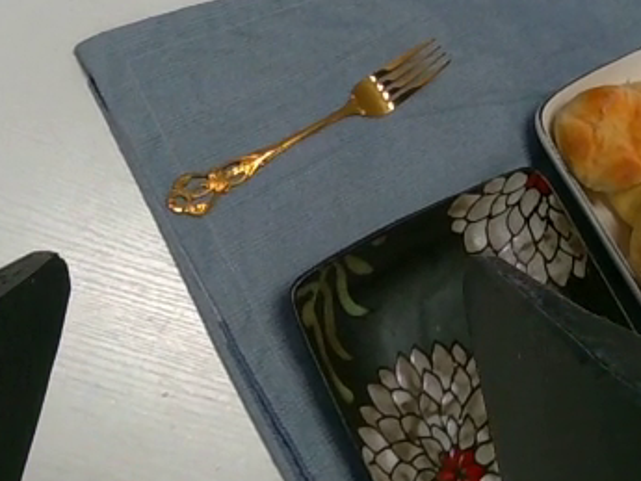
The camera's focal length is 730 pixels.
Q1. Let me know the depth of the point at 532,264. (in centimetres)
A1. about 46.8 centimetres

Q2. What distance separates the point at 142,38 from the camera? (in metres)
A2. about 0.432 metres

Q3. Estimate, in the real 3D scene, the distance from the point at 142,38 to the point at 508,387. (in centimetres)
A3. about 37.0 centimetres

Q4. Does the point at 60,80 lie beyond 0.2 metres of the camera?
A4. yes

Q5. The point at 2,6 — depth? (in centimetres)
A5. about 41.4 centimetres

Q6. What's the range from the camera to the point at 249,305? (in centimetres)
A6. about 41.2 centimetres

